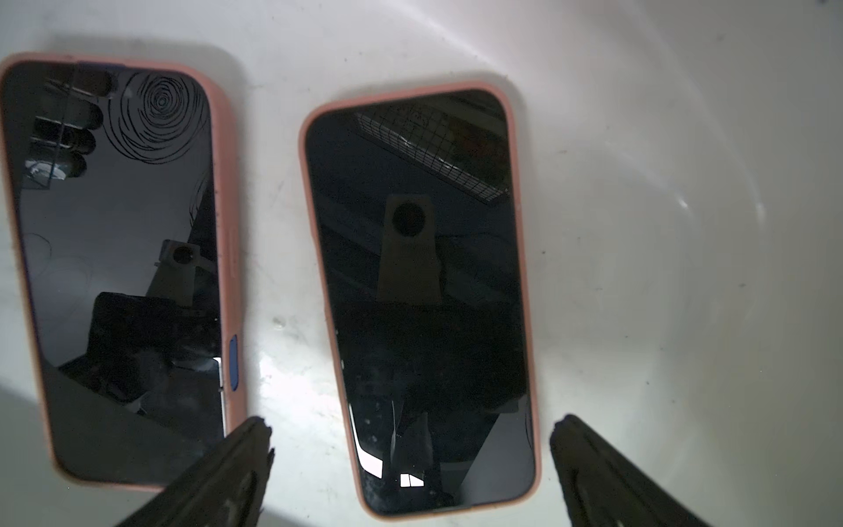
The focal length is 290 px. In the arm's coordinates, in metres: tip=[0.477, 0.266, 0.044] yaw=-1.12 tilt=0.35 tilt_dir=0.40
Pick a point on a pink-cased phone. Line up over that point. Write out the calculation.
Pink-cased phone: pixel (419, 296)
Going straight down, the gripper lands at: (414, 391)
Offset right in the picture: about 0.001 m
Offset up in the picture: about 0.037 m
Picture right, in the arm's axes = (cos(yaw), sin(yaw)) = (cos(-1.12), sin(-1.12)) = (0.436, -0.900)
Picture up, in the arm's axes = (-sin(yaw), cos(yaw)) = (0.900, 0.436)
Move = offset right * picture right + offset up * picture up = 0.001 * (0.436, -0.900) + 0.037 * (0.900, 0.436) = (0.034, 0.015) m
Goal = tip + move = (0.477, 0.266) + (0.034, 0.015) = (0.511, 0.281) m
Length of the move = sqrt(0.034^2 + 0.015^2) = 0.037 m
Lined up to begin with (within 0.02 m)? 0.037 >= 0.02, so no
